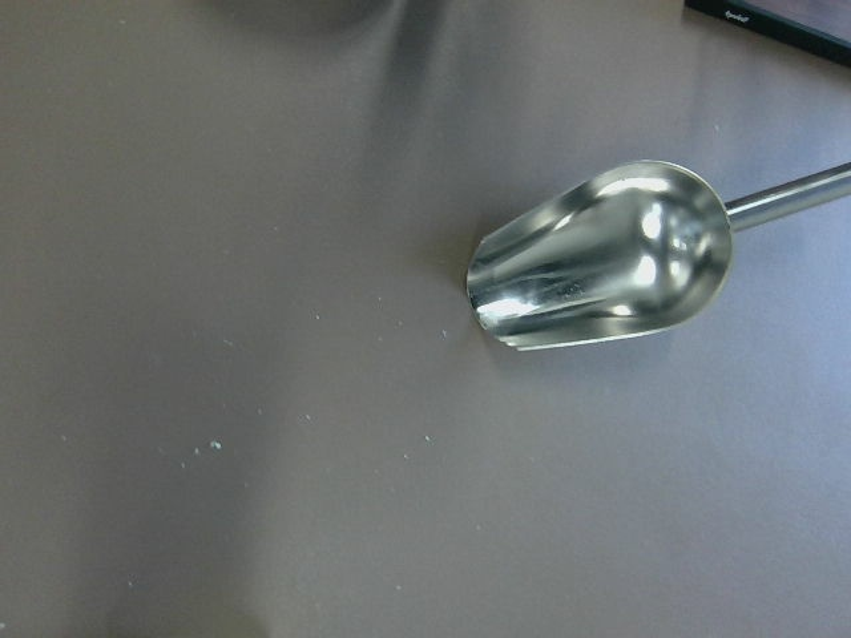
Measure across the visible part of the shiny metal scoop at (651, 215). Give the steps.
True span ≈ 9.3 cm
Edge pixels: (626, 164), (698, 309)
Apparent span = √((698 − 626)² + (309 − 164)²) = 162 px
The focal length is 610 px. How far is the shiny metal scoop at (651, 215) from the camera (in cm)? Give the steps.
Depth = focal length × true span / apparent span = 610 × 9.3 / 162 = 35.0 cm
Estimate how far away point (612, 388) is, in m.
0.378
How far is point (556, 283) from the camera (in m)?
0.354
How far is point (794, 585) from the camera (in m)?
0.389
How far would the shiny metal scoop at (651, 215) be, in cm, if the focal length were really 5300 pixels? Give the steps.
Depth = focal length × true span / apparent span = 5300 × 9.3 / 162 = 304.3 cm
